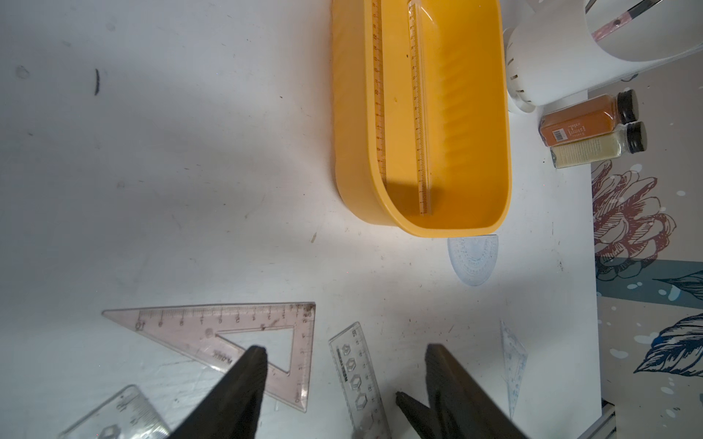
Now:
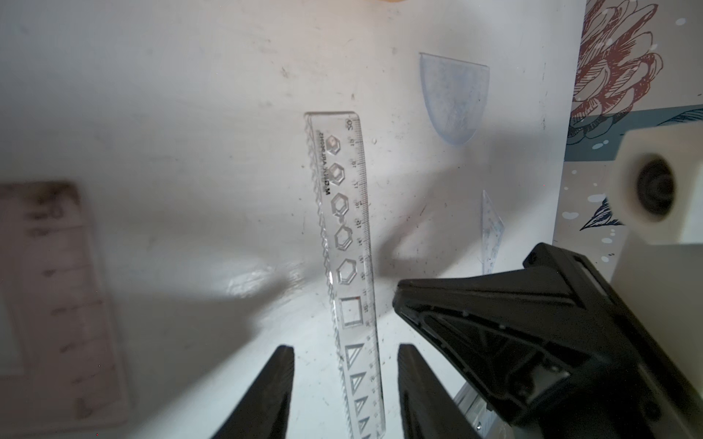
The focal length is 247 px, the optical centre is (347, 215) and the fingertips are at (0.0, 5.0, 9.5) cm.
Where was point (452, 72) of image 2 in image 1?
[469, 243]
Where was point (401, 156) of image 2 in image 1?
[436, 294]
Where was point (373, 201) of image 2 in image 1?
[418, 320]
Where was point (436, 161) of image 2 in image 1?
[460, 297]
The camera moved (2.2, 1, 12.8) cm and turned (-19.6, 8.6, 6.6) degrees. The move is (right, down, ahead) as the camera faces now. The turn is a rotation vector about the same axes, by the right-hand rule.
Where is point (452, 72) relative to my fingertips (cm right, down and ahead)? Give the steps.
Same point in image 1: (469, 243)
Lens distortion: small, but non-square pixels can throw off triangulation
Depth by eye: about 17.8 cm
Right of the camera: about 7.6 cm
Down from the camera: about -9.6 cm
Offset = (right, down, depth) - fingertips = (7.6, -9.6, 17.8) - (0.0, 5.0, 9.5) = (7.6, -14.6, 8.3) cm
Between the fingers? no
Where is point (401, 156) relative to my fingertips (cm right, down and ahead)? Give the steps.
Same point in image 1: (436, 294)
Lens distortion: small, but non-square pixels can throw off triangulation
Depth by eye: about 15.1 cm
Right of the camera: about 3.3 cm
Down from the camera: about -3.4 cm
Offset = (right, down, depth) - fingertips = (3.3, -3.4, 15.1) - (0.0, 5.0, 9.5) = (3.3, -8.4, 5.6) cm
Between the fingers? no
